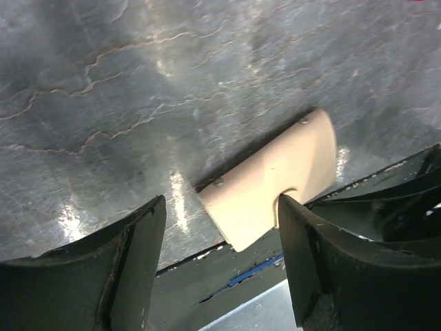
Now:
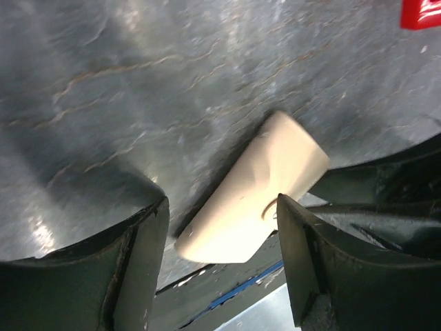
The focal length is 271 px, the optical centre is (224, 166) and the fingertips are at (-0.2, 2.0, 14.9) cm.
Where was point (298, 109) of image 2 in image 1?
[308, 86]
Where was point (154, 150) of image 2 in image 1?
[172, 121]
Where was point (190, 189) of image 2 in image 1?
[206, 162]
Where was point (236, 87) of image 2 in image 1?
[245, 62]
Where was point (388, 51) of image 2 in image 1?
[401, 28]
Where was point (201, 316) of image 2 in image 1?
[220, 293]
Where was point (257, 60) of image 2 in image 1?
[265, 37]
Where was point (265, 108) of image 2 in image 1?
[275, 84]
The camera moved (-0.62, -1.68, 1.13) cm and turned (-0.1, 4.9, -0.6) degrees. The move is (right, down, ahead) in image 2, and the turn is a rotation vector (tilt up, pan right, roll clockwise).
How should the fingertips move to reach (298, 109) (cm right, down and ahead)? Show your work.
Match in image 1: (308, 86)
Lens distortion: small
Corrected for the turn = (308, 86) rotated by (0.1, -4.9, 0.6) degrees = (284, 88)
Parallax in y = 88 - 109 = -21 px
Pixels from centre = 88 - 166 = -78 px
Depth = (focal length * move down - pixels from centre * move ahead) / parallax = (271 * (-1.68) - (-78) * 1.13) / (-21) = (-455.28 - (-88.14)) / (-21) = -367.14 / (-21) = 17.5 cm
Right of the camera = (x - centre x) * depth / focal length = (298 - 224) * 17.5 / 271 = 4.8 cm
Down from the camera = (y - centre y) * depth / focal length = (109 - 166) * 17.5 / 271 = -3.7 cm
Offset = (right, down, depth) - fingertips = (4.8, -3.7, 17.5) - (-0.2, 2.0, 14.9) = (5.0, -5.7, 2.6) cm
Between the fingers? no
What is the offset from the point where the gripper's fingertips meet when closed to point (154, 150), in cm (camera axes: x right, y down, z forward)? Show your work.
Match in image 1: (172, 121)
Lens distortion: small
Corrected for the turn = (172, 121) rotated by (0.1, -4.9, 0.6) degrees = (148, 119)
Parallax in y = 119 - 150 = -31 px
Pixels from centre = 119 - 166 = -47 px
Depth = (focal length * move down - pixels from centre * move ahead) / parallax = (271 * (-1.68) - (-47) * 1.13) / (-31) = (-455.28 - (-53.11)) / (-31) = -402.17 / (-31) = 13.0 cm
Right of the camera = (x - centre x) * depth / focal length = (154 - 224) * 13.0 / 271 = -3.4 cm
Down from the camera = (y - centre y) * depth / focal length = (150 - 166) * 13.0 / 271 = -0.8 cm
Offset = (right, down, depth) - fingertips = (-3.4, -0.8, 13.0) - (-0.2, 2.0, 14.9) = (-3.2, -2.8, -1.9) cm
Between the fingers? no
